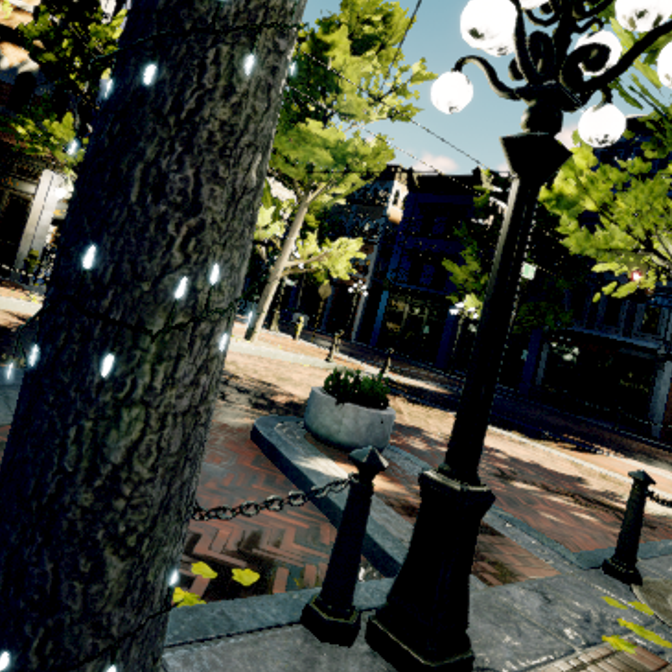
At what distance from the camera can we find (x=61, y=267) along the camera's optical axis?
0.85 m

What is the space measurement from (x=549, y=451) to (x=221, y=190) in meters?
13.3

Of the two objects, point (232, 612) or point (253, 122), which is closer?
point (253, 122)

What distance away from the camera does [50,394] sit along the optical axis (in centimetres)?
84

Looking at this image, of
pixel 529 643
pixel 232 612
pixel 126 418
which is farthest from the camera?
pixel 529 643

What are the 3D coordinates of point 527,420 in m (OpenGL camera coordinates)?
(5.55, -2.31, -18.76)

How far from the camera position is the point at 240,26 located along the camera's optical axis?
79 centimetres

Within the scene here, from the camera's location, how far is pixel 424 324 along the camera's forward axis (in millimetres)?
35201

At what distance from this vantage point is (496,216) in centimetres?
2727

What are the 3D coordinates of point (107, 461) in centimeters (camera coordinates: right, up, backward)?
(-32, -17, -84)

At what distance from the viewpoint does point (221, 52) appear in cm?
82

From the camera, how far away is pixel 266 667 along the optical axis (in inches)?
106

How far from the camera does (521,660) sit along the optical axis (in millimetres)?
3509

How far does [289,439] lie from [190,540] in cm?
288

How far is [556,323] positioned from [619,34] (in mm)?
27557

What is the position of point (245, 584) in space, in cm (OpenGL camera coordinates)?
(-54, -138, -360)

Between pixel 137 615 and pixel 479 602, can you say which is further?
pixel 479 602

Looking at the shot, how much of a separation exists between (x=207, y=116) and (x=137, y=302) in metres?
0.29

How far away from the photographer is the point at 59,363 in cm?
84

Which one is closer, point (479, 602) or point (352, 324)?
point (479, 602)

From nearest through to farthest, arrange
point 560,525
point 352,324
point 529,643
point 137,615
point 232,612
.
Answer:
point 137,615 < point 232,612 < point 529,643 < point 560,525 < point 352,324

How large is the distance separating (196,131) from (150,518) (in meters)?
0.57

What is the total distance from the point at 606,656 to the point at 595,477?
26.6ft
